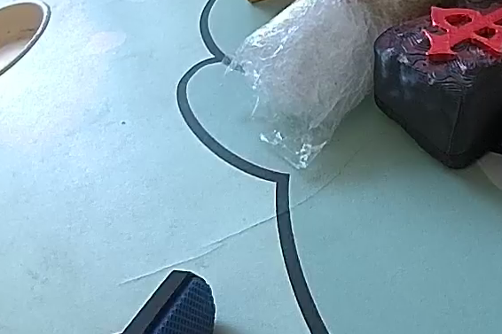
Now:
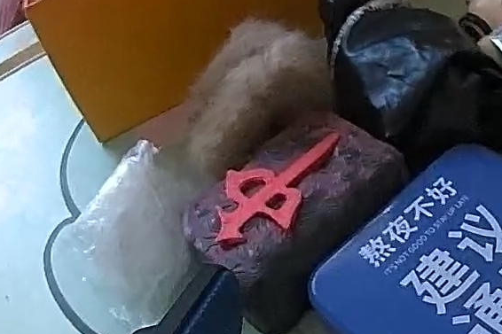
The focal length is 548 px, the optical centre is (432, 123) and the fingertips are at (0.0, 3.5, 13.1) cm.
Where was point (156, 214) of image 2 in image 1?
[350, 35]
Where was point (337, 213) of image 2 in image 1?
out of view
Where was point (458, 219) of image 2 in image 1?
out of view
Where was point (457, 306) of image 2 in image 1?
out of view
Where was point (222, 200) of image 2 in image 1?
[427, 27]
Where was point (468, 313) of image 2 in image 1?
out of view
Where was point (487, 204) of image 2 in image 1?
out of view
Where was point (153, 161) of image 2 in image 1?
out of view
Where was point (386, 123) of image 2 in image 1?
out of view
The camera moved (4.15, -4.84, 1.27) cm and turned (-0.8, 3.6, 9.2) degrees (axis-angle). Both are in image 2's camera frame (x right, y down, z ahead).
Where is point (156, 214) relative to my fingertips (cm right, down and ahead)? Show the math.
Match in image 1: (350, 35)
Lens distortion: significant, but it mostly cancels in the depth
Without the rotation = (350, 35) rotated by (0.8, -3.6, -9.2) degrees = (300, 43)
Parallax in y = 43 - 214 = -171 px
Pixels from centre = 43 - 123 = -80 px
Depth = (focal length · move down - pixels from centre · move ahead) / parallax = (548 · (-4.84) - (-80) · 1.27) / (-171) = (-2652.32 - (-101.6)) / (-171) = -2550.72 / (-171) = 14.9 cm
Right of the camera ≈ -8.3 cm
Down from the camera ≈ 2.8 cm
Offset = (right, down, depth) - fingertips = (-8.3, 2.8, 14.9) - (0.0, 3.5, 13.1) = (-8.3, -0.7, 1.8) cm
Between the fingers? no
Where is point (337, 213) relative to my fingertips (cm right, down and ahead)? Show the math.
Match in image 1: out of view, so can't triangulate
Depth ≈ 13.7 cm
Right of the camera = (x - centre x) · depth / focal length = (337 - 432) · 13.7 / 548 = -2.4 cm
Down from the camera = (y - centre y) · depth / focal length = (213 - 123) · 13.7 / 548 = 2.2 cm
Offset = (right, down, depth) - fingertips = (-2.4, 2.2, 13.7) - (0.0, 3.5, 13.1) = (-2.4, -1.3, 0.6) cm
Between the fingers? maybe
